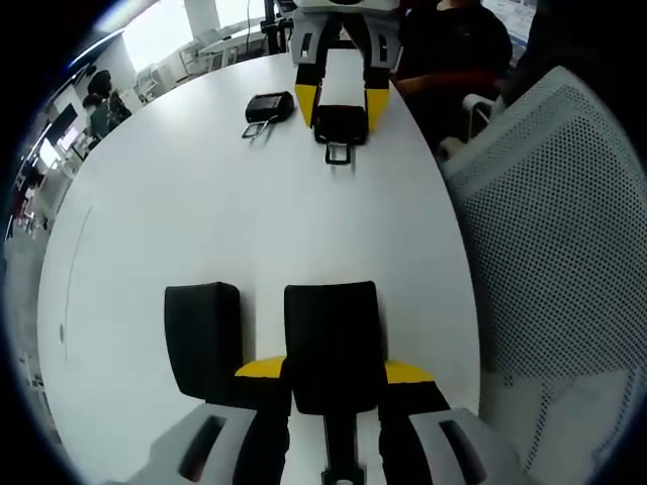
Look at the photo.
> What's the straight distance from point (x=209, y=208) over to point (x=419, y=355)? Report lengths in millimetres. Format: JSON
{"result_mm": 205}
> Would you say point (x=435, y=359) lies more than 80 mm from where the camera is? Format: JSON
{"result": true}
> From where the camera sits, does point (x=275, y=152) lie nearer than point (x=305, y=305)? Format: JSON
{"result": false}
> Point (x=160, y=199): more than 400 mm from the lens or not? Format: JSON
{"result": false}
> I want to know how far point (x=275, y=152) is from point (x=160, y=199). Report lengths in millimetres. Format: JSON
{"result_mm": 142}
